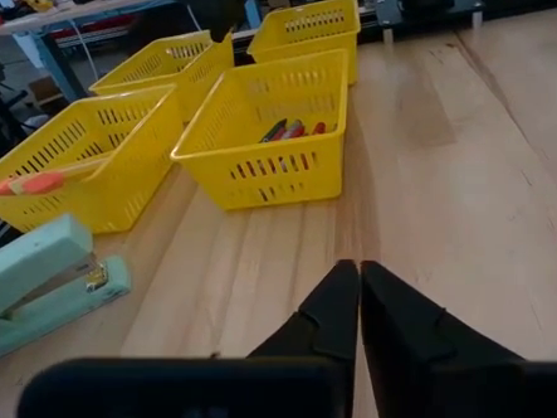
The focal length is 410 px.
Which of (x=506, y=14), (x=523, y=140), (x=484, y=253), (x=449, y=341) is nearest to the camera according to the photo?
(x=449, y=341)

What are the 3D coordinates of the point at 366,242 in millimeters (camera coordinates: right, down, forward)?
(53, 20, 242)

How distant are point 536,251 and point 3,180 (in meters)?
0.370

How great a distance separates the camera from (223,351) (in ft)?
0.690

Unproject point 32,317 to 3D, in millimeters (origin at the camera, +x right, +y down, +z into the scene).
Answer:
(-140, 63, 250)

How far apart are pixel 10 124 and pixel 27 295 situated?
2.584 meters

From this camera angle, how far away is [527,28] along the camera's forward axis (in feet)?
1.405

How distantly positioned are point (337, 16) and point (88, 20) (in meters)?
1.870

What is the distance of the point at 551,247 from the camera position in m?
0.201

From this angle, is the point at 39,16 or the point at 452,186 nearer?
the point at 452,186

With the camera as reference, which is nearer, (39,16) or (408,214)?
(408,214)

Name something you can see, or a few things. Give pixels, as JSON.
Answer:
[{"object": "crayons", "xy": [291, 131]}, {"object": "bin", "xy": [72, 159]}]

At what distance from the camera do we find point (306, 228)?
0.876ft

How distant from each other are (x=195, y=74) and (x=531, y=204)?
342 mm

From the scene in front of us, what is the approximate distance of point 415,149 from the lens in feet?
0.996

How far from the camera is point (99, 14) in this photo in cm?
193.0

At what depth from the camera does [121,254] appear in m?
0.299

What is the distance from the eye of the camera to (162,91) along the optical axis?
38.7 cm
